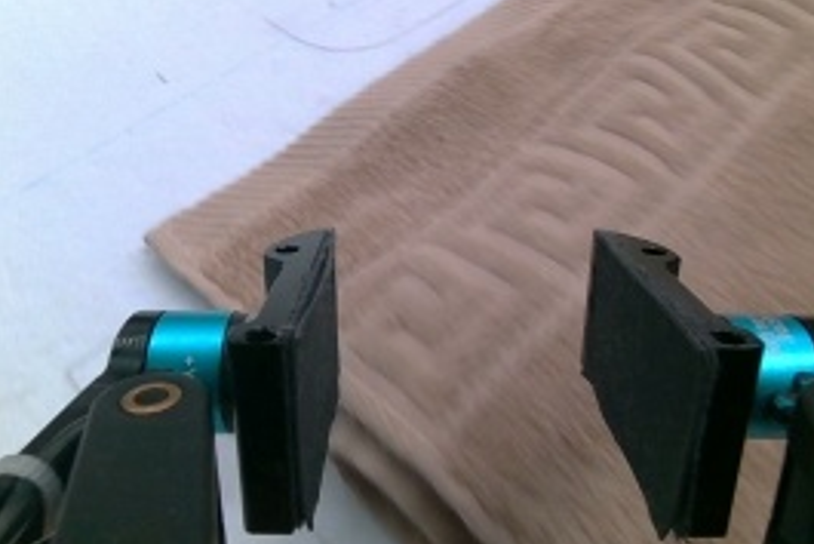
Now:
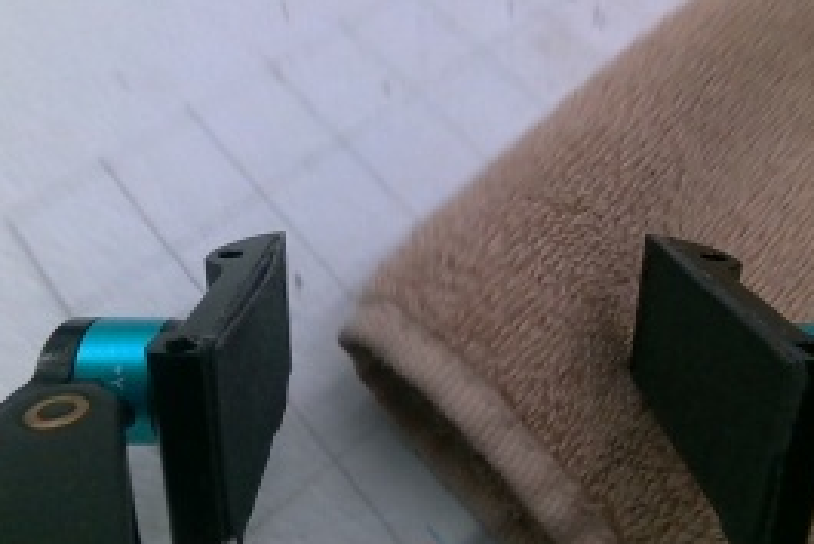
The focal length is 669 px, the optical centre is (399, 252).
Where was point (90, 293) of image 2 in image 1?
hidden
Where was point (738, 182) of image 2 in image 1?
hidden
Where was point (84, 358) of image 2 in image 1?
on the gripper
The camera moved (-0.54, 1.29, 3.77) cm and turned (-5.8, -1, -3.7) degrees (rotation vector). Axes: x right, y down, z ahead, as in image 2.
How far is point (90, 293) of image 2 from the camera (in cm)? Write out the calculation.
Same point in image 1: hidden, so can't triangulate
Depth ≈ 11.4 cm
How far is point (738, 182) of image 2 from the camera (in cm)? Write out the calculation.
Same point in image 1: hidden, so can't triangulate
Depth ≈ 11.8 cm
